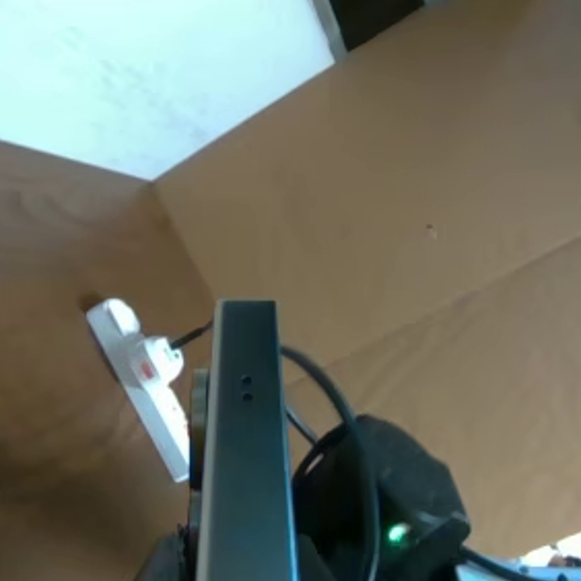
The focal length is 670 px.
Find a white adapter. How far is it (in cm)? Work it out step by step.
Pixel: (143, 359)
Edges: (130, 398), (179, 371)
Span in the image = √((179 - 130)² + (398 - 371)²) = 56 px
Actual span ≈ 6.0 cm
Depth = focal length · actual span / span in the image = 670 · 6.0 / 56 = 71.8 cm
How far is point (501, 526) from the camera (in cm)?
101.4
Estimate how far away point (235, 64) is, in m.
0.876
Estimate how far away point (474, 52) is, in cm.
98.7
